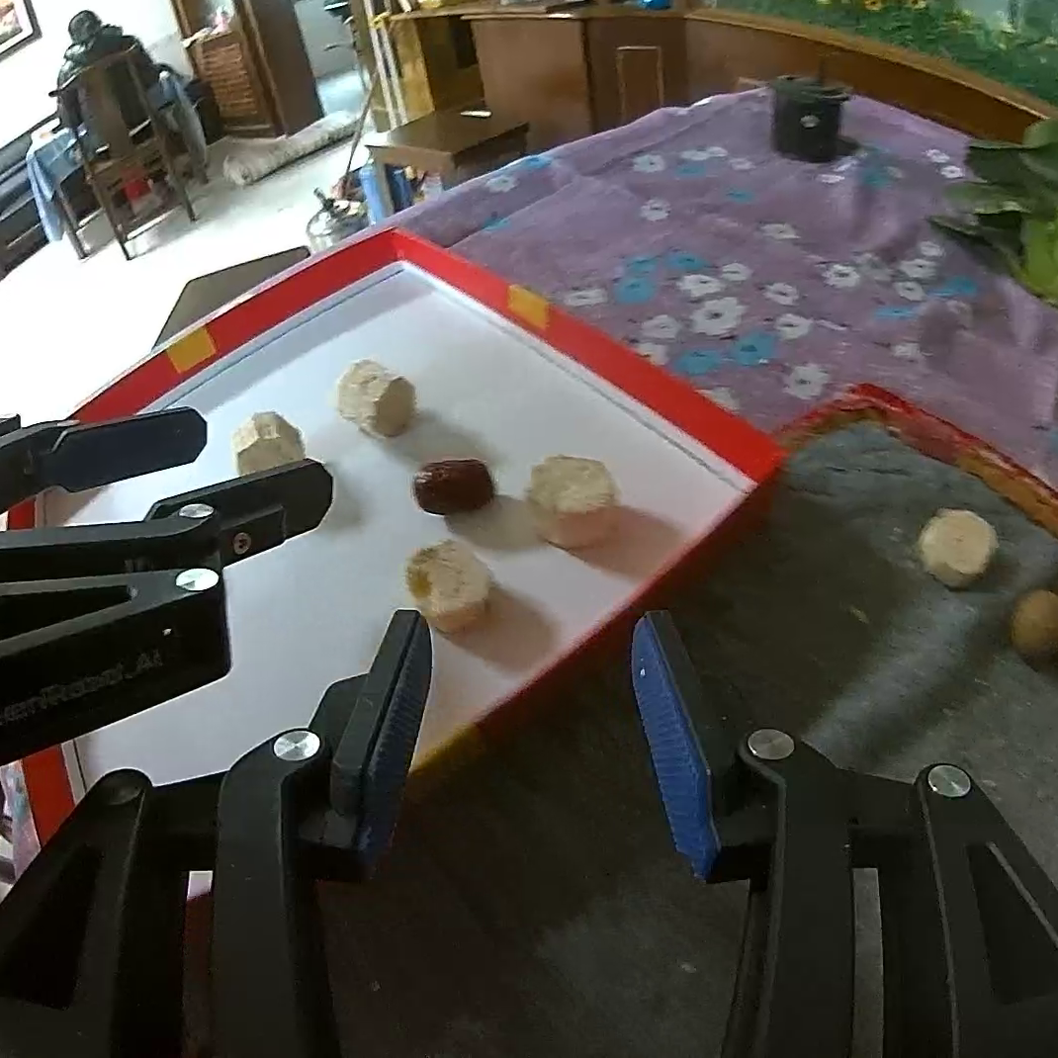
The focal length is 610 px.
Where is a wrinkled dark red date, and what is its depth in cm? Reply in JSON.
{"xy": [447, 484], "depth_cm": 20.2}
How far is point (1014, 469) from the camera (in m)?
0.187
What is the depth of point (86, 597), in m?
0.078
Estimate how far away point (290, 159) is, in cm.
277.0
